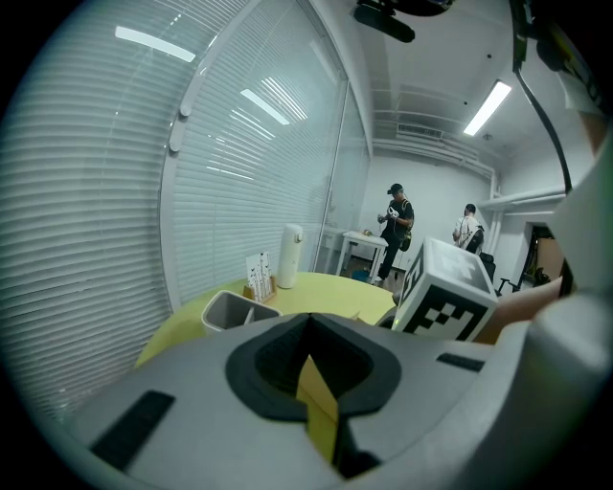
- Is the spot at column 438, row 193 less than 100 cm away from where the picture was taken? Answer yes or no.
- No
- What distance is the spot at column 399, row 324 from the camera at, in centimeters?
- Roughly 9.1 cm
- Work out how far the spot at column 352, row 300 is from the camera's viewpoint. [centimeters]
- Roughly 45.1 cm
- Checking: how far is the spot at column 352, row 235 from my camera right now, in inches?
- Roughly 71.3 in
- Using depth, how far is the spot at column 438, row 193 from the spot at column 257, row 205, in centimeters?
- Roughly 360.4 cm
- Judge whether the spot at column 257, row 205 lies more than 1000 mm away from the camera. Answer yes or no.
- No
